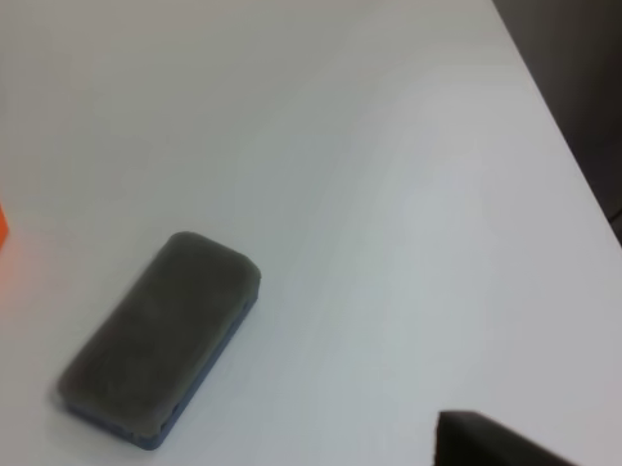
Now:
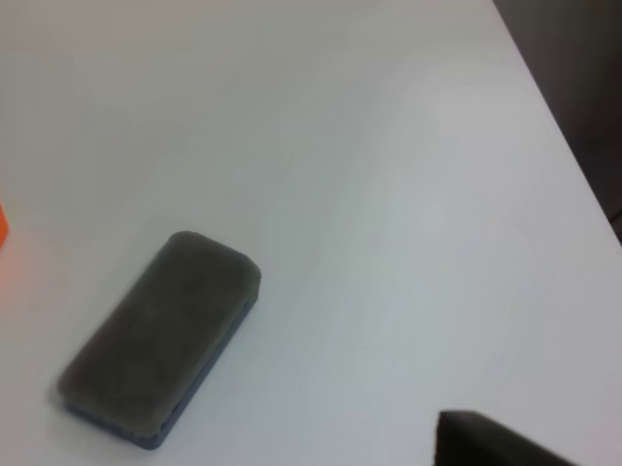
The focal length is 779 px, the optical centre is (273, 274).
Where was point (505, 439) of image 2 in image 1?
on the gripper
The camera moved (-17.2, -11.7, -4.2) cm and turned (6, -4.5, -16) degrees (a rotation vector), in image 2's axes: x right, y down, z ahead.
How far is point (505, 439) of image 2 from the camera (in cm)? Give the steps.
Same point in image 1: it moves with the camera, so can't triangulate
Depth ≈ 10.4 cm
